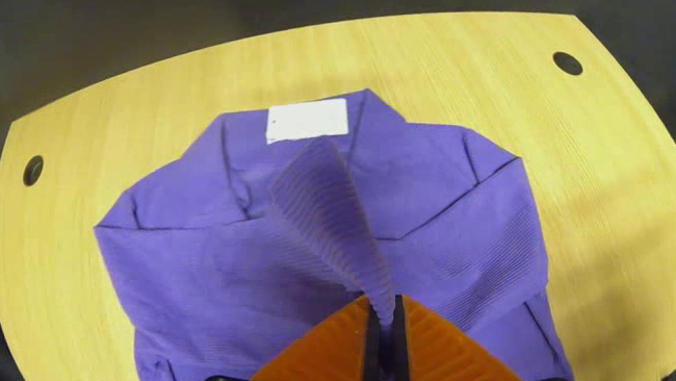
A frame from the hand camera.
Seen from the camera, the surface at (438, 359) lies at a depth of 3.6 inches.
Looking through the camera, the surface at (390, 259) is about 11.6 inches away.
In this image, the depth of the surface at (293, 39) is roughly 17.7 inches.
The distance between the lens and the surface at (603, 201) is 12.2 inches.
